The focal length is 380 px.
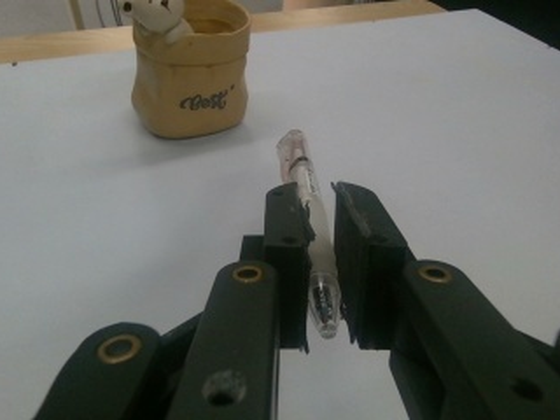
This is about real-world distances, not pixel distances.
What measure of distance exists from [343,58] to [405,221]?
0.749 ft

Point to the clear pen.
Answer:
[308, 205]

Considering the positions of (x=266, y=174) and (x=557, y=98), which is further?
(x=557, y=98)

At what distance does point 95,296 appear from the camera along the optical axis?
7.43 inches

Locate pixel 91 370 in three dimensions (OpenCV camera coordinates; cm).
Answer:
(-2.8, 2.3, 5.5)

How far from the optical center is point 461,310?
0.064m

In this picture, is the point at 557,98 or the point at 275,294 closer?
the point at 275,294

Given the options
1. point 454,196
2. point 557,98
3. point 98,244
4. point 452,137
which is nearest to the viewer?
point 98,244

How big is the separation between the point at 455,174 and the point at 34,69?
36.1 cm

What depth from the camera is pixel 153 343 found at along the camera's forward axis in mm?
60

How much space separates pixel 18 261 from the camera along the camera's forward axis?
19.8cm

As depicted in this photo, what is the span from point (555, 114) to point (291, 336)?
16.26 inches

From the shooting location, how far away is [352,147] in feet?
0.972

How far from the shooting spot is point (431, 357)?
6.2cm

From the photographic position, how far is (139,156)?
0.264 meters

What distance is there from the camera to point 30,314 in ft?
0.588

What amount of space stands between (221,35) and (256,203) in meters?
0.106

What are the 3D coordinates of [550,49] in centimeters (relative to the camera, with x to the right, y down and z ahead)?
(35.1, -20.8, 49.1)
